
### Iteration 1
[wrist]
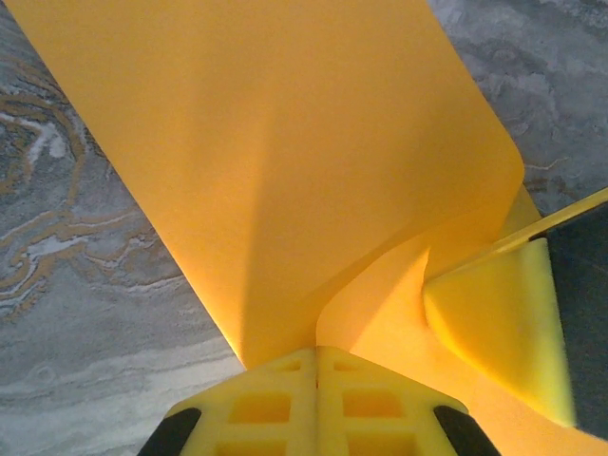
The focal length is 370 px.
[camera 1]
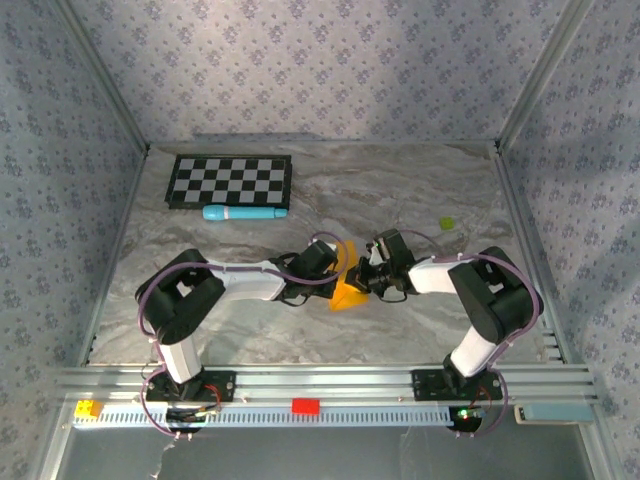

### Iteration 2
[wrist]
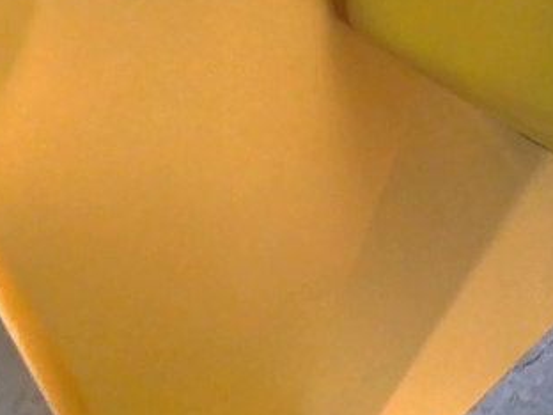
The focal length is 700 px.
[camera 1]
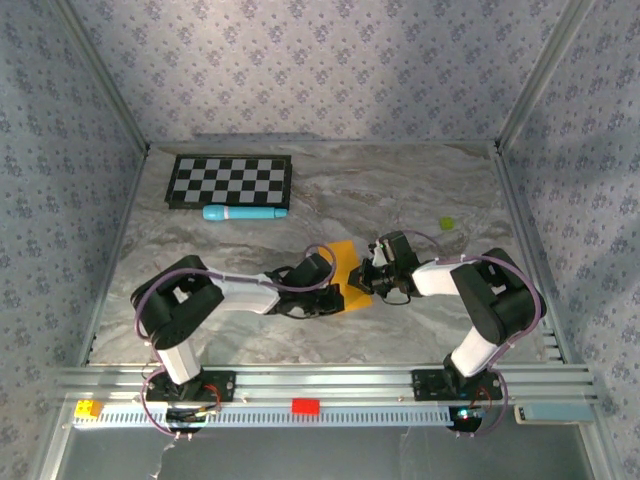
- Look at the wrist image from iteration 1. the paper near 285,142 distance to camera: 94 mm
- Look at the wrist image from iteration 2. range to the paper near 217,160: 71 mm
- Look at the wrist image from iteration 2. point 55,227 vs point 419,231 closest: point 55,227
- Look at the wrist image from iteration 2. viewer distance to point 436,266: 97 mm
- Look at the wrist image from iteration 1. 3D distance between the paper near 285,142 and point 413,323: 59 mm
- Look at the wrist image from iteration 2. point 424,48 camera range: 68 mm
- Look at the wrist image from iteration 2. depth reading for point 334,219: 83 mm
